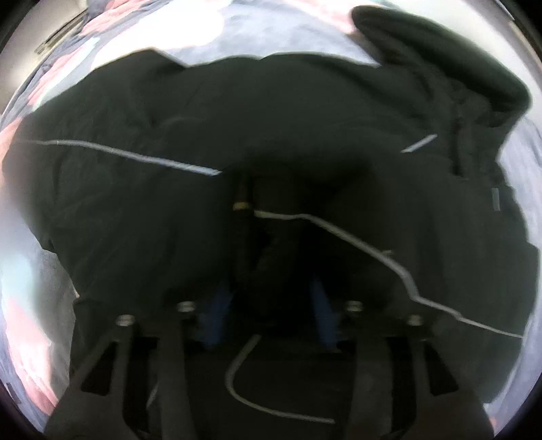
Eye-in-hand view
Out of point (203, 116) and point (372, 332), which one is the farther away?
Answer: Point (203, 116).
How far is point (400, 206) from where the picture was taken?
Answer: 14.4 centimetres.
In the actual world, point (203, 116) is how far from point (341, 246)?
Answer: 18.1 centimetres.
How long would a straight line from point (400, 206) to point (253, 98) be?
Answer: 17.1 centimetres.
What's nearer the camera in this picture, point (121, 124) or point (341, 246)?
Answer: Point (341, 246).
Report the depth value at point (253, 98).
Answer: 18.8 centimetres.
